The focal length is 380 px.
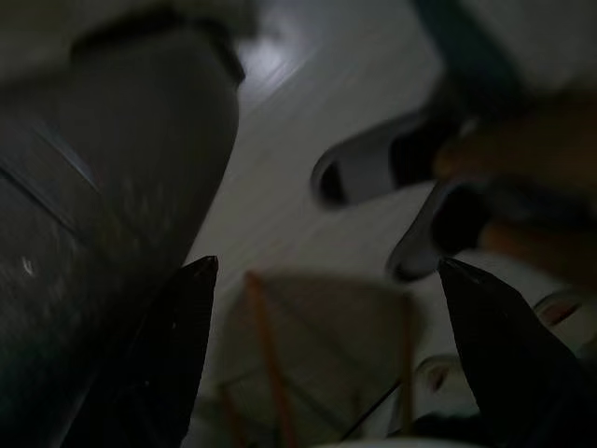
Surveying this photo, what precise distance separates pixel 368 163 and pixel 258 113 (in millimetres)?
183

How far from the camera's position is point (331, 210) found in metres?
0.639

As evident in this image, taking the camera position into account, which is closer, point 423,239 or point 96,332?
point 96,332

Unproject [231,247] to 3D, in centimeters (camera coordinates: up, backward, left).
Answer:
(-4.8, -65.8, 11.7)

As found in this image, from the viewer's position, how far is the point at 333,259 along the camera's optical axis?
684 millimetres

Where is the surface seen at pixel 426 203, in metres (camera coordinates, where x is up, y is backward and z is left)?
(0.027, -0.618, -0.210)

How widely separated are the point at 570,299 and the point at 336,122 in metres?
0.582

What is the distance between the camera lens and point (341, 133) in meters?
0.582

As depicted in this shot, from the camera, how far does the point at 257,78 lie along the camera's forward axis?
0.544m

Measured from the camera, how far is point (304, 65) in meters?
0.539

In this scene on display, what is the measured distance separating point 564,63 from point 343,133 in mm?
299

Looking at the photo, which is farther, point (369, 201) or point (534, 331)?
point (369, 201)

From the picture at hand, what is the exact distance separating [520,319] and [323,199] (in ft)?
1.765

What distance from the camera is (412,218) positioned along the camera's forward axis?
65.3 cm

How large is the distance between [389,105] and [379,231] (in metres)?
0.215

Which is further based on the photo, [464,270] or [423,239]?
[423,239]

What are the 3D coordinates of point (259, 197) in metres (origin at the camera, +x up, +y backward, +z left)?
(0.037, -0.620, 0.064)

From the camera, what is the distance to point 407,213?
0.647 m

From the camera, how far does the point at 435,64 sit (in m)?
0.556

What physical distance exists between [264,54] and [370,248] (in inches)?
14.41

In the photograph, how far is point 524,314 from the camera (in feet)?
0.269
